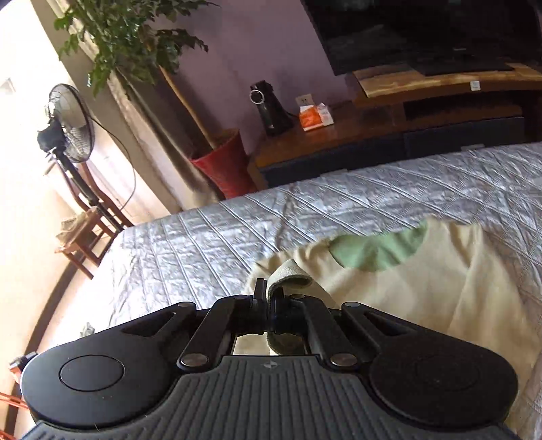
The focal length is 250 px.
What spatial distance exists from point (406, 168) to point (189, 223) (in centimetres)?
48.0

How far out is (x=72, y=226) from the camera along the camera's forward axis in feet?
3.771

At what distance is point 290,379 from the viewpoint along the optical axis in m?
0.051

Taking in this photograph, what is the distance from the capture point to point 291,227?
1.393 feet

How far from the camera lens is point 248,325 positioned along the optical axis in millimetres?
97

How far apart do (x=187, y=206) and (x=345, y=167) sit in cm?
86.0

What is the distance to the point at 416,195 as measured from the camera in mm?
345

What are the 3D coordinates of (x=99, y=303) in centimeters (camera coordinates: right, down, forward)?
(-45.1, 20.0, 53.7)

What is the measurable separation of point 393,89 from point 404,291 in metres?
0.704

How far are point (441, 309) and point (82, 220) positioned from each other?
1651mm

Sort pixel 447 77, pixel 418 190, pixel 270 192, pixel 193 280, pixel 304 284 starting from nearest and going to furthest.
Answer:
pixel 304 284
pixel 418 190
pixel 193 280
pixel 270 192
pixel 447 77

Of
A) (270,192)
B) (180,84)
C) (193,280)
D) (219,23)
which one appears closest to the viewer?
(193,280)

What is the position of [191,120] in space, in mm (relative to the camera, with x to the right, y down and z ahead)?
(-444, -602, 1287)

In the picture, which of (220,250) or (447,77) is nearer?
(220,250)

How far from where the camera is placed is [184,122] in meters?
1.281

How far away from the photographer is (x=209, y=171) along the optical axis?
107.1 cm

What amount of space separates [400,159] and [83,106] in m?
1.287

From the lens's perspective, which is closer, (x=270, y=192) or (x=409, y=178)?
(x=409, y=178)

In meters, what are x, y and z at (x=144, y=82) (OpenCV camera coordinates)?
(-0.613, -0.707, 0.976)

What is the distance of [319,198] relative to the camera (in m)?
0.437

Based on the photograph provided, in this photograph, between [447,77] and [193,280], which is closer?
[193,280]

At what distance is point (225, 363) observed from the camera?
0.184 feet

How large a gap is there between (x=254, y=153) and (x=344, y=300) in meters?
0.888
